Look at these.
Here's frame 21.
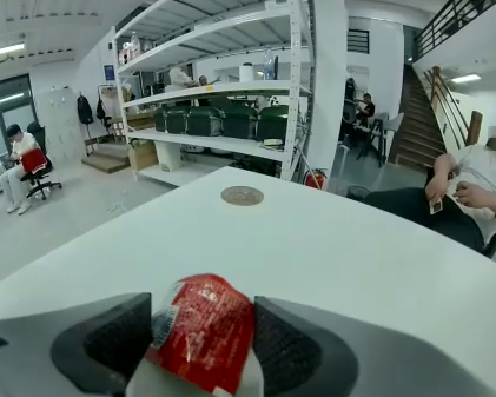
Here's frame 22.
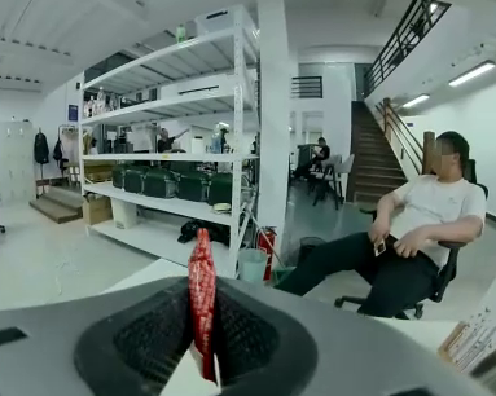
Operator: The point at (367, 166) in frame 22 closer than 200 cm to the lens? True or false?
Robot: false
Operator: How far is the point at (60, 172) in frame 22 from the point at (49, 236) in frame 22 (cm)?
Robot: 301.3
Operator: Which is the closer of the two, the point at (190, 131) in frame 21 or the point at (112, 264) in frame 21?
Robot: point at (112, 264) in frame 21
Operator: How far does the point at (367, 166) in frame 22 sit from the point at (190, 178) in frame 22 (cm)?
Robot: 387.8
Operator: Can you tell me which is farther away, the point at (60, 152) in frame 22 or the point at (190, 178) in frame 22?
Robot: point at (60, 152) in frame 22
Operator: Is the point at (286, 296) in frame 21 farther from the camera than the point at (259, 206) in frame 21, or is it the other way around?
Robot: point at (259, 206) in frame 21
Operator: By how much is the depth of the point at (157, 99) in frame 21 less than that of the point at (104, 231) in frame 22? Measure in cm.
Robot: 40.5
